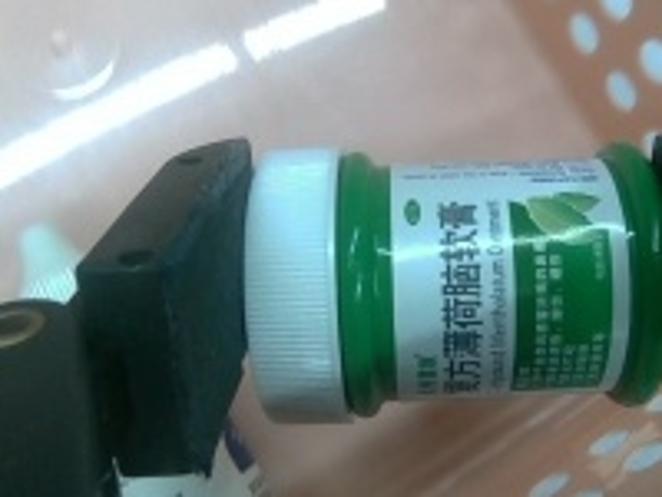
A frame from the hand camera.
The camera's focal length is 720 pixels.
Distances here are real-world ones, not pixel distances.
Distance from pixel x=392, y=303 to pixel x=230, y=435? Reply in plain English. The distance is about 66 millimeters.
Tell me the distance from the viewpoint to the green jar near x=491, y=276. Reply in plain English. Around 82 millimeters.
